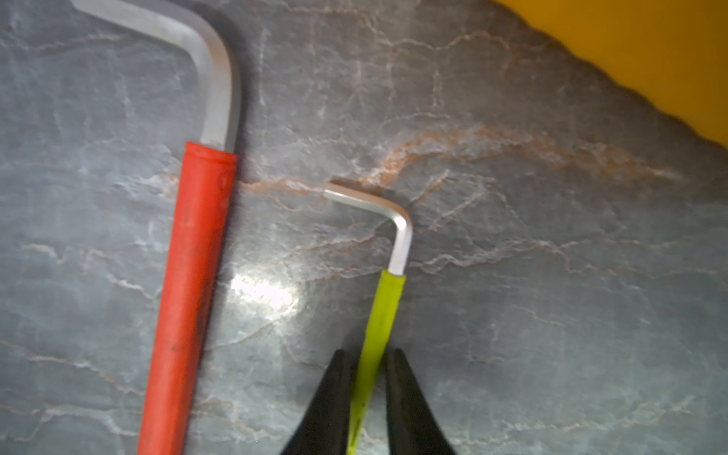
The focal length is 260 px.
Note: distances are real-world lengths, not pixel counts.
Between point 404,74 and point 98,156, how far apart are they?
10.6 centimetres

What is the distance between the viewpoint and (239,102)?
0.079m

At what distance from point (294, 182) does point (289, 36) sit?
4.3 cm

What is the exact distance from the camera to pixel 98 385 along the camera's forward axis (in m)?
0.099

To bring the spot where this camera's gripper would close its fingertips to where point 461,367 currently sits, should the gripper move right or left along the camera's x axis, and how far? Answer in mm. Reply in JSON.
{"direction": "right", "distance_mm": 36}

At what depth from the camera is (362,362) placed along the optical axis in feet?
0.304

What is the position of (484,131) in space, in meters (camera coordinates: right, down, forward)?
(0.039, -0.028, 0.084)

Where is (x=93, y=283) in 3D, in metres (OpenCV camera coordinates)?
(-0.099, 0.021, 0.093)

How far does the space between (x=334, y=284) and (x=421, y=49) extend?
0.078 meters

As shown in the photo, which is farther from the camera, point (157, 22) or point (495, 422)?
point (495, 422)

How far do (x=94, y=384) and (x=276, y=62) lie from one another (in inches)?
5.22

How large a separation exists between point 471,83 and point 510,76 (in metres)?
0.012

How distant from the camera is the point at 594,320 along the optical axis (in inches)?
3.70

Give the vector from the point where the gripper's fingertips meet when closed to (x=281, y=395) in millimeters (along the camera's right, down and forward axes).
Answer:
(-33, 12, 4)

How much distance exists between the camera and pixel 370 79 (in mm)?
83

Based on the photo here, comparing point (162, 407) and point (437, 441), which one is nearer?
point (437, 441)

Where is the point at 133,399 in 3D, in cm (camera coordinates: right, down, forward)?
(-9.1, 6.5, 10.0)

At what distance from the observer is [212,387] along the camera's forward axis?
0.325ft

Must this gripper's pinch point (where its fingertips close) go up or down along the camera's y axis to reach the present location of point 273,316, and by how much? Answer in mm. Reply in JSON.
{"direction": "up", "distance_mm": 18}

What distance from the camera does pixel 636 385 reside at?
0.320 ft

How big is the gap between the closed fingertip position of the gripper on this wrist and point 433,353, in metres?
0.026

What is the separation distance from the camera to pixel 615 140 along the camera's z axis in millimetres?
85

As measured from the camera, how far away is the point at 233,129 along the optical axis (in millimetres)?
80

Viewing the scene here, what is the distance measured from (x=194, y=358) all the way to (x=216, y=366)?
0.034 feet
